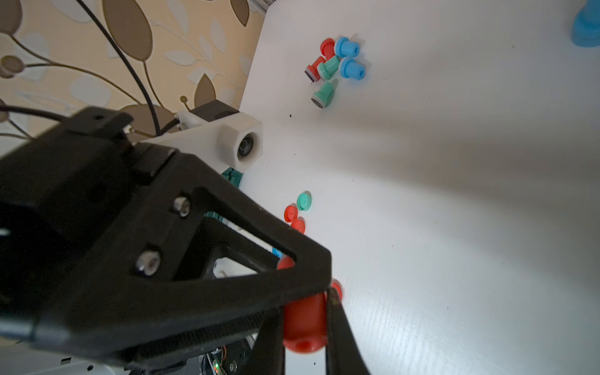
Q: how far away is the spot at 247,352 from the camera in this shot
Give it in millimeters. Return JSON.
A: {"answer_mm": 345}
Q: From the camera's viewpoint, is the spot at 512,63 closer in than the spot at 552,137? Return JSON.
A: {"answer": false}
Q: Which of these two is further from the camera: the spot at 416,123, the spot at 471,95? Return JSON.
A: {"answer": "spot at 416,123"}
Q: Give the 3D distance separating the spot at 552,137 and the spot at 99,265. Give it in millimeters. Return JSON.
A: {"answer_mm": 266}
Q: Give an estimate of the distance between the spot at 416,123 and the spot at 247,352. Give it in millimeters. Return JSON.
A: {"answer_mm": 404}
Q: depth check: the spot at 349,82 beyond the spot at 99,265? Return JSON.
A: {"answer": true}
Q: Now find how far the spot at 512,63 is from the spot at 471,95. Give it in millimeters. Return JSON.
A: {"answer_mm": 34}
